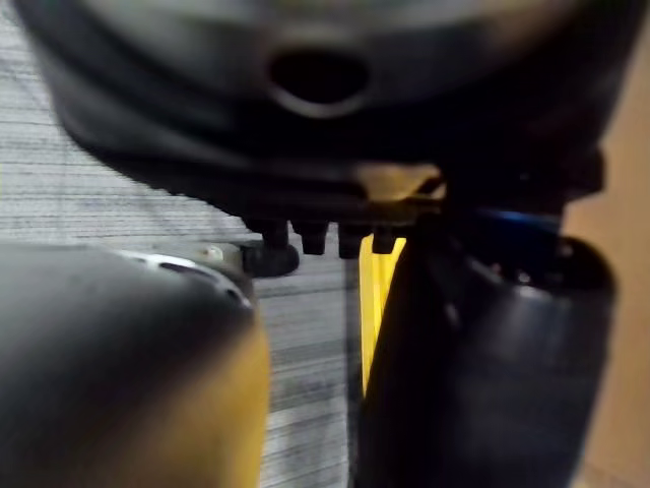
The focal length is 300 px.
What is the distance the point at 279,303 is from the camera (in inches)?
23.30

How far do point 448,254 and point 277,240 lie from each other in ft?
0.268

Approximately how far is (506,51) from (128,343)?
6.7 cm

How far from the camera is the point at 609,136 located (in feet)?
1.017

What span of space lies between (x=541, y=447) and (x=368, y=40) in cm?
6.6

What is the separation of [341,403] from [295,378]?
5.01 inches

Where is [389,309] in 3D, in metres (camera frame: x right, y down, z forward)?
(0.010, 0.010, 0.062)

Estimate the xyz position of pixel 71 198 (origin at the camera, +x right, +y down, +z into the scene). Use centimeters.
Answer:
(-41.7, -9.5, 47.1)

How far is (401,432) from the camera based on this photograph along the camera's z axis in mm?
56

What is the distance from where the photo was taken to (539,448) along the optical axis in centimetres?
4.9

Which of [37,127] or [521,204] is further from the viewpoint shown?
[37,127]

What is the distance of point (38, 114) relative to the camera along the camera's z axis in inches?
17.61

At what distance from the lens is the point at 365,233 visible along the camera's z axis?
12.0 centimetres

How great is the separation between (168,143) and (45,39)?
0.019m

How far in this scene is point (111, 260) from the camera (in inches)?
2.52

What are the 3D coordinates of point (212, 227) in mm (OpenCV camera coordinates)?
(-225, -57, 541)

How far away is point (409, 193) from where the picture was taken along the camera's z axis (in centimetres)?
6.1

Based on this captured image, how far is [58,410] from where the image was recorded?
35 millimetres

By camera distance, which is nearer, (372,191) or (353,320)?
(372,191)

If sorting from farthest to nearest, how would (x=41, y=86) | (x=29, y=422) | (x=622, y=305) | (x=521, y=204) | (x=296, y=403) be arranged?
(x=296, y=403)
(x=41, y=86)
(x=622, y=305)
(x=521, y=204)
(x=29, y=422)

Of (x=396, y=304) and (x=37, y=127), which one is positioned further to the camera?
(x=37, y=127)

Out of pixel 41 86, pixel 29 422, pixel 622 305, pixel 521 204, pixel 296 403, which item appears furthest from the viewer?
pixel 296 403

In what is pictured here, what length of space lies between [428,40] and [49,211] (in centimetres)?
62.4
